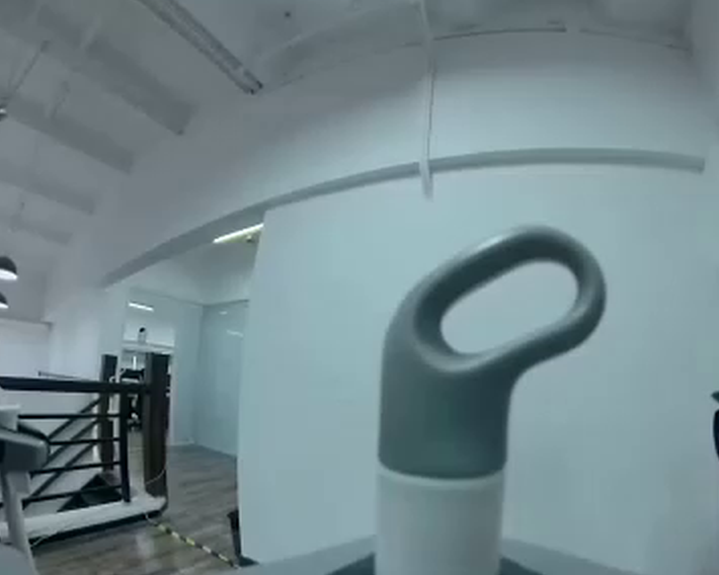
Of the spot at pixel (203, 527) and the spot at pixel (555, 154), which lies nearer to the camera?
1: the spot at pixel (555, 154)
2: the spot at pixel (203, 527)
1
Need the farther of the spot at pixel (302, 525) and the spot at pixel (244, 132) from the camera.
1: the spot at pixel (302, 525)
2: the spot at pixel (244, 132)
2
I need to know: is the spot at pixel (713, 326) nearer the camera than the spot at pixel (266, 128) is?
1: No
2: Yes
2
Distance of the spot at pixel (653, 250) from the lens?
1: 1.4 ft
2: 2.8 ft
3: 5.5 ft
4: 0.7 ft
2
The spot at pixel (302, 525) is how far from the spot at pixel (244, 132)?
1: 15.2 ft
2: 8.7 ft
2
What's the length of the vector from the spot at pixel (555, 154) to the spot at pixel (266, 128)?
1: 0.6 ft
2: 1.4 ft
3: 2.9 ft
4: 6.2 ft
4
